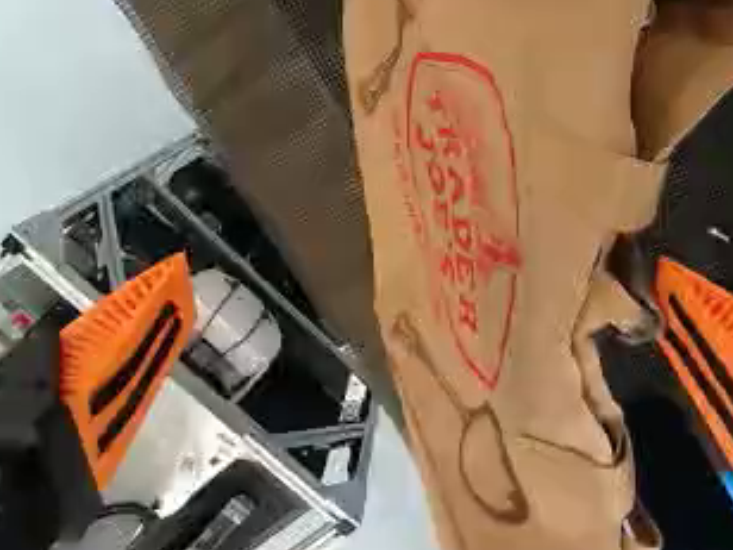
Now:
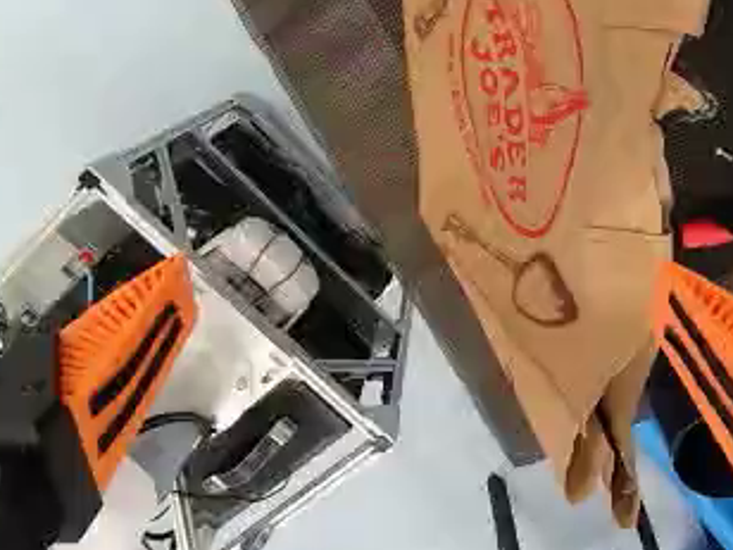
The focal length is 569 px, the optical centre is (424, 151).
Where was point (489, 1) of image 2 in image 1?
[429, 89]
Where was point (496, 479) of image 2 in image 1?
hidden
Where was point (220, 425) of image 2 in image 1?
[165, 510]
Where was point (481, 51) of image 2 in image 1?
[427, 140]
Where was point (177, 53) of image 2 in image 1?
[137, 81]
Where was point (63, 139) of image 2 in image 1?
[17, 171]
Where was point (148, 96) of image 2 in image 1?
[107, 126]
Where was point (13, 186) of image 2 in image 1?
out of view
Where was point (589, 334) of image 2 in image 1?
out of view
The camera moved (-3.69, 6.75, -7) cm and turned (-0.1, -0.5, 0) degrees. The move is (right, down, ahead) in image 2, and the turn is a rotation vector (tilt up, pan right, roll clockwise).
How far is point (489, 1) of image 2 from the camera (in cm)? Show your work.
Same point in image 1: (429, 89)
Lens distortion: small
Without the rotation = (429, 89) rotated by (0.1, 0.5, 0) degrees = (434, 88)
Parallax in y = 88 - 1 = 87 px
Pixels from centre = 88 - 151 = -63 px
Depth = (focal length × move down - pixels from centre × move ahead) / parallax = (569 × 6.75 - (-63) × (-7)) / 87 = (3840.75 - 441) / 87 = 3399.75 / 87 = 39.1 cm
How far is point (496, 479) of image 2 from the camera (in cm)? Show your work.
Same point in image 1: hidden, so can't triangulate
Estimated depth ≈ 147.1 cm
